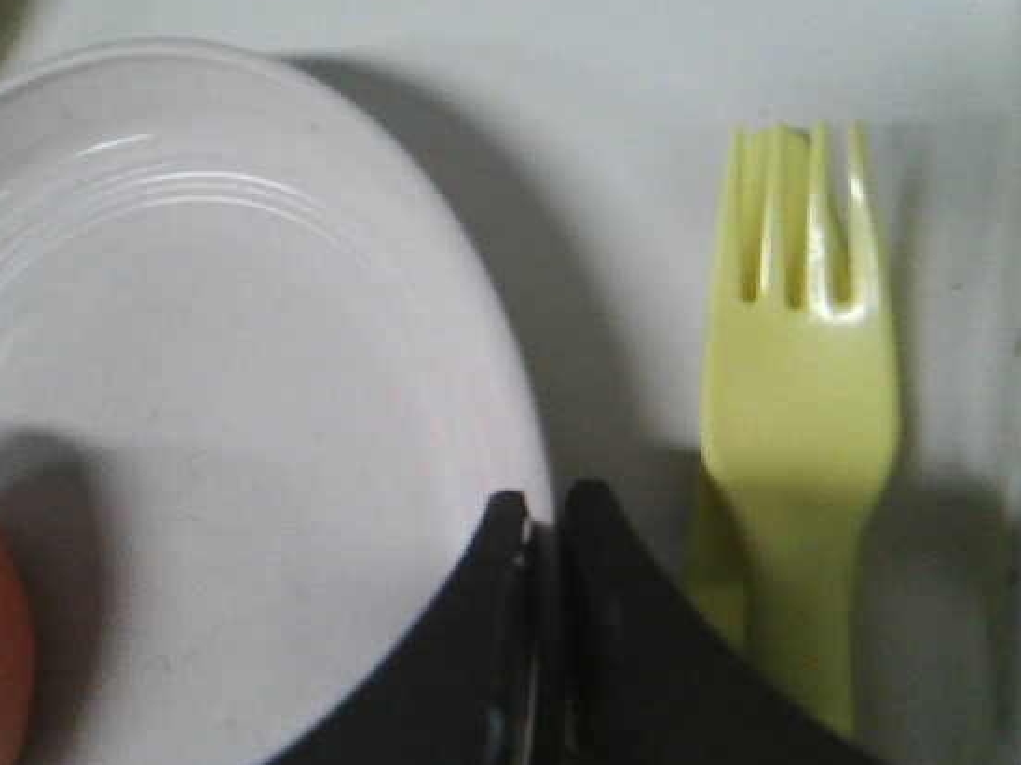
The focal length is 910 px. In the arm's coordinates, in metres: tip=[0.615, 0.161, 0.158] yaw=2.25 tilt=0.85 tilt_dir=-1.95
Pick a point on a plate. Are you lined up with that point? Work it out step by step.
Plate: at (245, 410)
Spot straight below the gripper: (561, 555)
Offset right in the image ≈ -0.061 m
Offset up in the image ≈ 0.029 m
Image right, in the arm's axes = (cos(yaw), sin(yaw)) = (cos(2.25), sin(2.25)) = (-0.628, 0.778)
Image up, in the arm's axes = (-sin(yaw), cos(yaw)) = (-0.778, -0.628)
Move = offset right * image right + offset up * image up = -0.061 * (-0.628, 0.778) + 0.029 * (-0.778, -0.628) = (0.016, -0.066) m
Goal = tip + move = (0.615, 0.161) + (0.016, -0.066) = (0.631, 0.095) m
Length of the move = sqrt(0.016^2 + (-0.066)^2) = 0.068 m
Lined up (within 0.02 m)? 0.068 >= 0.02, so no
